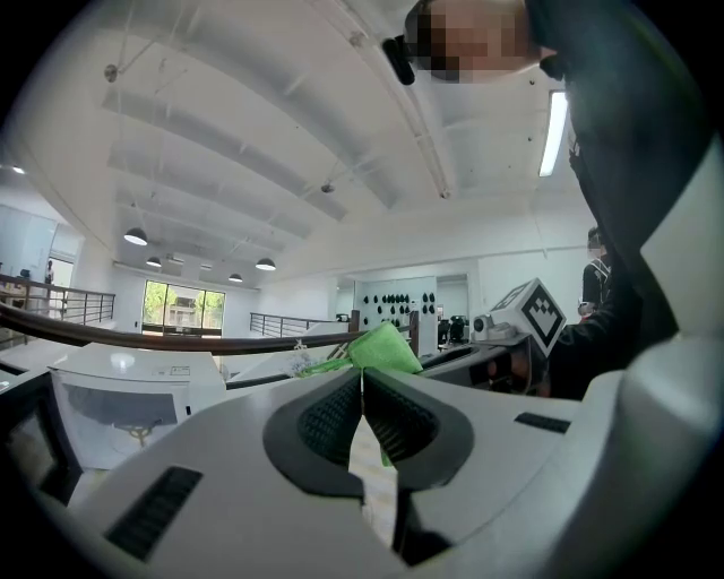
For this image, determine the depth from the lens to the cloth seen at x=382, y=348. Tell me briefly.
Estimated at 0.5 ft.
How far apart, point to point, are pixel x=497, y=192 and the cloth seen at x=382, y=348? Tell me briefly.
About 12.6 ft, straight-line.
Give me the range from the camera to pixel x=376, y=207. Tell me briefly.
It's 12.1 ft away.
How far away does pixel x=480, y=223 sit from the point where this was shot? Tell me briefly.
Close to 8.5 ft.
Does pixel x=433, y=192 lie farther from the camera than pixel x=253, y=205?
No.
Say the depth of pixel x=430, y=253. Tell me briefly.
Approximately 9.9 ft.
